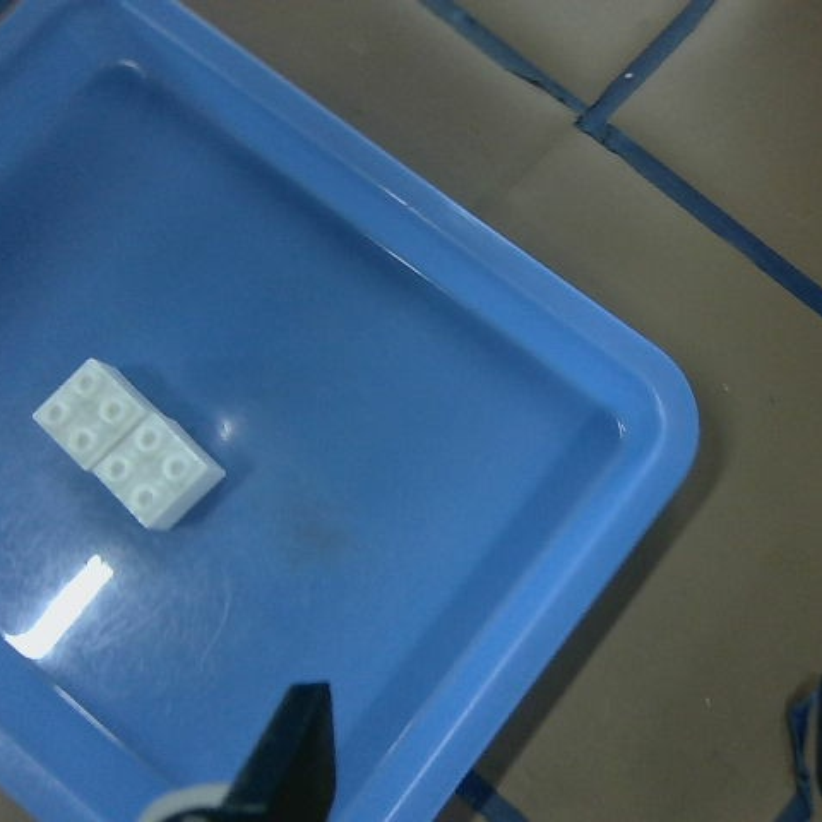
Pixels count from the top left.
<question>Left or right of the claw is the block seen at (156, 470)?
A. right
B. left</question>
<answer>B</answer>
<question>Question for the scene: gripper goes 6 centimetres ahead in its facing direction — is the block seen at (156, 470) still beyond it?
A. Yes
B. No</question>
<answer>A</answer>
